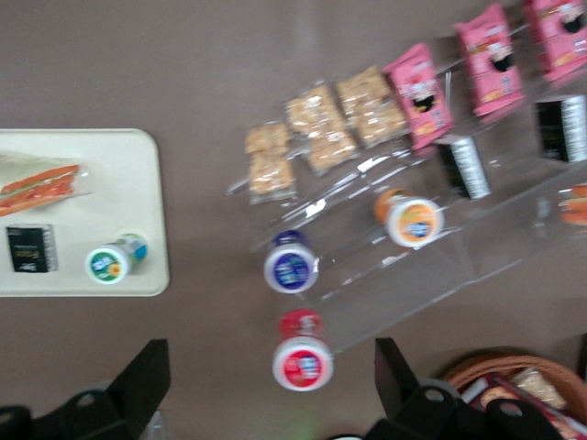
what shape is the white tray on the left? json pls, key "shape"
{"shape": "rounded rectangle"}
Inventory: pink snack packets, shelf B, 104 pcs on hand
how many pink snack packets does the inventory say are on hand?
104 pcs
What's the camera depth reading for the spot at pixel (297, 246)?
15.8 inches.
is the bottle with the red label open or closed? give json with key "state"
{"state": "closed"}
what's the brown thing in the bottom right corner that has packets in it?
It's a woven basket holding some packaged items.
